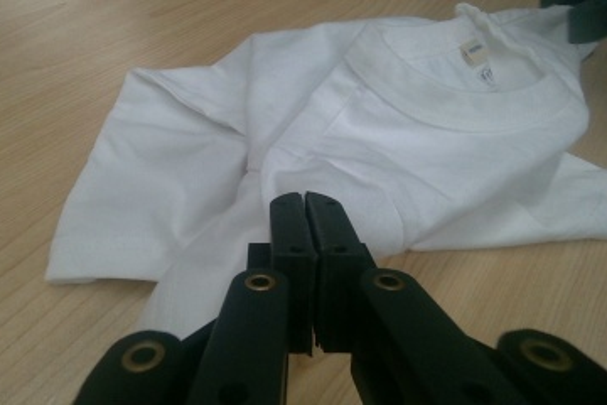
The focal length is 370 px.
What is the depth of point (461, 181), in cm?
15.0
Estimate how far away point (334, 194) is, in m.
0.133
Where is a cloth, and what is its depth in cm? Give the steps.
Pixel: (407, 115)
Edges: (59, 222), (585, 101)
Size in the image = √((585 − 59)² + (222 − 101)²) = 540 px
Physical size ≈ 24.5 cm
Distance from the camera = focal length × physical size ÷ size in the image = 370 × 24.5 ÷ 540 = 16.8 cm
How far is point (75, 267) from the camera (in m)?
0.148
